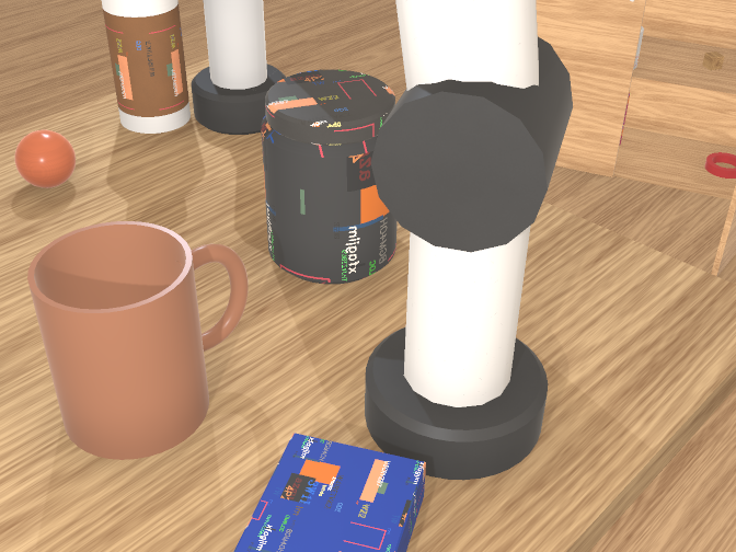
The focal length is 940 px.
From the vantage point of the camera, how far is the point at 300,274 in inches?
23.81

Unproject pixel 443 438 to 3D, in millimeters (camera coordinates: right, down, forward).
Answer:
(37, 79, 456)

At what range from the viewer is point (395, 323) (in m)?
0.579

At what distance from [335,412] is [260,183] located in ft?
0.840

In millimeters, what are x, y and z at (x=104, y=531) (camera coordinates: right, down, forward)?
(-126, 122, 448)

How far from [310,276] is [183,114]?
0.848 feet

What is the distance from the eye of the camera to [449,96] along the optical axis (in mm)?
361

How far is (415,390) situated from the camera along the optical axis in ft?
1.565

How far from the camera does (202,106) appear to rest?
0.773m

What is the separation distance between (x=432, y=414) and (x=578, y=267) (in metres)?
0.212

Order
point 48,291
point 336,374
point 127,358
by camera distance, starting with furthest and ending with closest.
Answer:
point 336,374 → point 48,291 → point 127,358

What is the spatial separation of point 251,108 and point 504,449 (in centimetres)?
40.6

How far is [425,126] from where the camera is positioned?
1.220 feet

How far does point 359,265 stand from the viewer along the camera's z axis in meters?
0.600

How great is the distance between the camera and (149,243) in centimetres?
49.5

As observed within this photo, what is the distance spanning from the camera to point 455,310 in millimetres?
435

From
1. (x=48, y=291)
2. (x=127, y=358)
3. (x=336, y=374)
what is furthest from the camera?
(x=336, y=374)

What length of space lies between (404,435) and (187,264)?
0.448 feet

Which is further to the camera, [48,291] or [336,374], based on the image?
[336,374]

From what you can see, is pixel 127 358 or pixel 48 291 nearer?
pixel 127 358

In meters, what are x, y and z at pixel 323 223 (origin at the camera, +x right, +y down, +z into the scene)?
(-0.027, -0.032, 0.577)

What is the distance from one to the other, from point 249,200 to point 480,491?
1.027 feet
